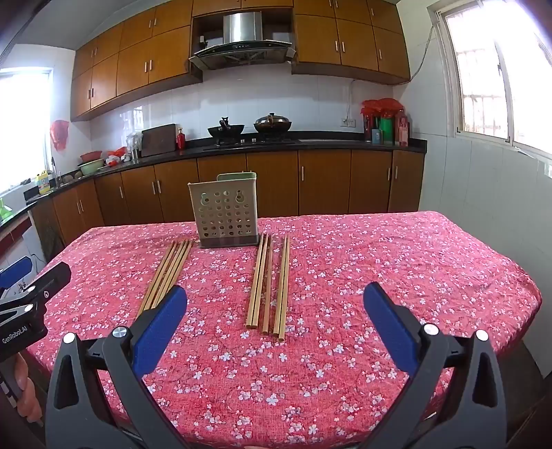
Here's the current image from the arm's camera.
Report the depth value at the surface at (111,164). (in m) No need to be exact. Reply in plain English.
The distance from the camera to the surface at (111,164) is 1.7m.
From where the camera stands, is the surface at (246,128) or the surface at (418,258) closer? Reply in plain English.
Depth-wise, of the surface at (246,128) and the surface at (418,258), the nearer is the surface at (418,258).
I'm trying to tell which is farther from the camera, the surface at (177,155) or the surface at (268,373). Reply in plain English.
Of the surface at (177,155) and the surface at (268,373), the camera is farther from the surface at (177,155).
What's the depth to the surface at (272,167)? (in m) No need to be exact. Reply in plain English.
The surface at (272,167) appears at a camera distance of 1.5m.
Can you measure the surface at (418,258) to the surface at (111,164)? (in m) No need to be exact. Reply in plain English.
The vector from the surface at (418,258) to the surface at (111,164) has a length of 2.5m.
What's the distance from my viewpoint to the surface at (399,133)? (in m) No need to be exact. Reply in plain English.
The depth of the surface at (399,133) is 1.5m.
